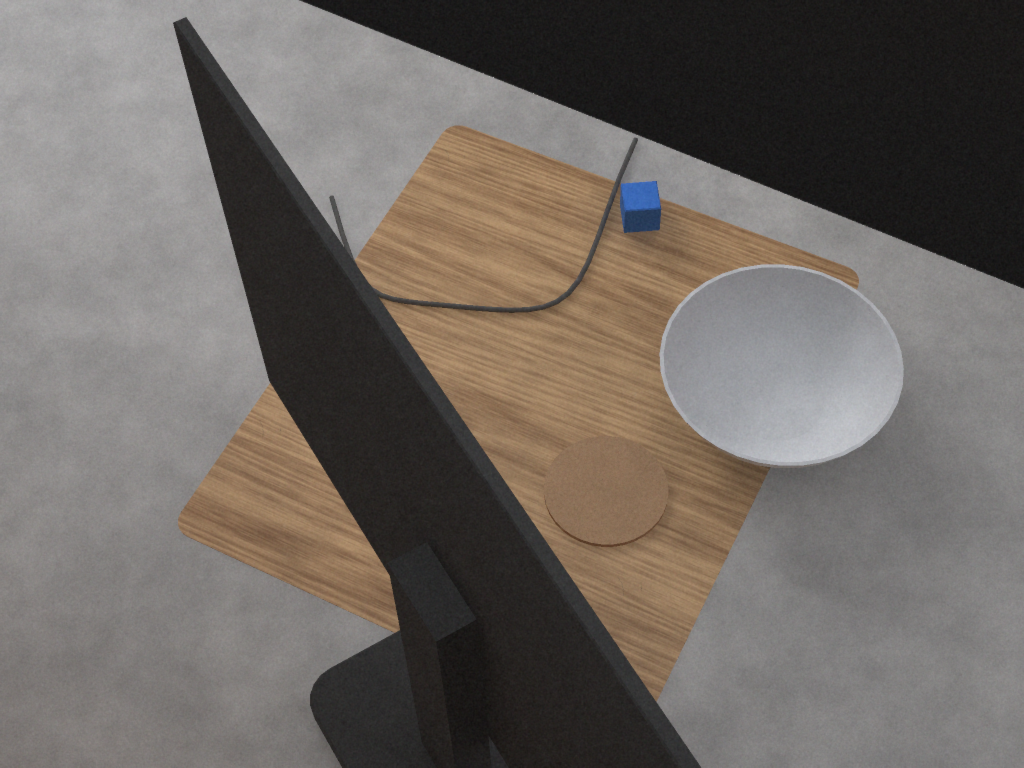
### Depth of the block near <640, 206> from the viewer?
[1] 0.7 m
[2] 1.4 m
[2]

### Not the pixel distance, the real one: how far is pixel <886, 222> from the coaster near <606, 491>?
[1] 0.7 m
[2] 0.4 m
[1]

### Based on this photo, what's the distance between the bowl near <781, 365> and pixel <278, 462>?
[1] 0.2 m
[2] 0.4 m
[2]

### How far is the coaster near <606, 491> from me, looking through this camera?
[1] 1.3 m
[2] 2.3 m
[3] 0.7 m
[1]

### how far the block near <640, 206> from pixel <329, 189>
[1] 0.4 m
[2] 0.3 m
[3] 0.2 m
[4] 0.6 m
[2]

